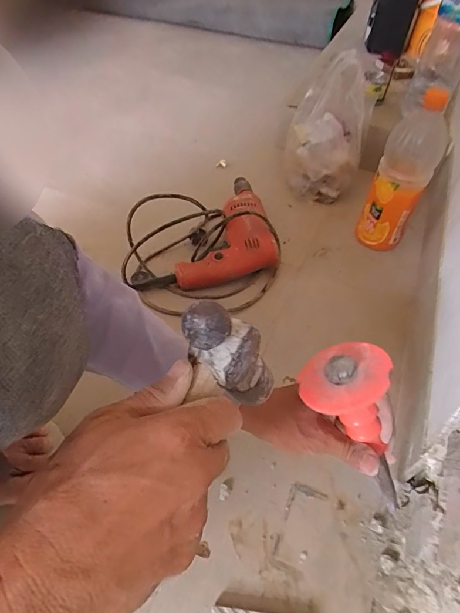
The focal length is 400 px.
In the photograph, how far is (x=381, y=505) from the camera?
445 mm

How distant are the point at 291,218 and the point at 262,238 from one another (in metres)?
0.166

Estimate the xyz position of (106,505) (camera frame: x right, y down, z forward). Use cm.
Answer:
(-5.4, 8.8, 17.6)

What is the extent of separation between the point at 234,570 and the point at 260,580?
2.7 centimetres

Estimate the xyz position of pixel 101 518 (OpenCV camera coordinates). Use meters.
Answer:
(-0.056, 0.092, 0.174)

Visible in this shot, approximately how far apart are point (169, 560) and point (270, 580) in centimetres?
26.6

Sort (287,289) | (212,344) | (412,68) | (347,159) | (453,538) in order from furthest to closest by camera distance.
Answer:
(412,68), (347,159), (287,289), (453,538), (212,344)

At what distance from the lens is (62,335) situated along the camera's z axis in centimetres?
16.5

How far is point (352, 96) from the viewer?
720 mm

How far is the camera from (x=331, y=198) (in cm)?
80.8

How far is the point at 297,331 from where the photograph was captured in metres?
0.608

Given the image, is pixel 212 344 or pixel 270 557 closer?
pixel 212 344

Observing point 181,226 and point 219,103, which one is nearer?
point 181,226

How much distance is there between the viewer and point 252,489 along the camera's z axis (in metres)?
0.451

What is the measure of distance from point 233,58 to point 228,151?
0.527m

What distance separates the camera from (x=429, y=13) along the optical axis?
1097 millimetres

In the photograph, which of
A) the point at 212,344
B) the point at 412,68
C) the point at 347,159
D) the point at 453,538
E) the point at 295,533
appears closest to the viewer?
the point at 212,344

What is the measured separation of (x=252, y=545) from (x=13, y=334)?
378 mm

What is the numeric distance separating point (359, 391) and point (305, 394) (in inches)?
1.70

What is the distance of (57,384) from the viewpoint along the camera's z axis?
170mm

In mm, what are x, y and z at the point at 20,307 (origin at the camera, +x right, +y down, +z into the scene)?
(-76, 0, 145)

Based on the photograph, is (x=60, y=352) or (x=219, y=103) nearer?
(x=60, y=352)

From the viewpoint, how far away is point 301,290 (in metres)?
0.664
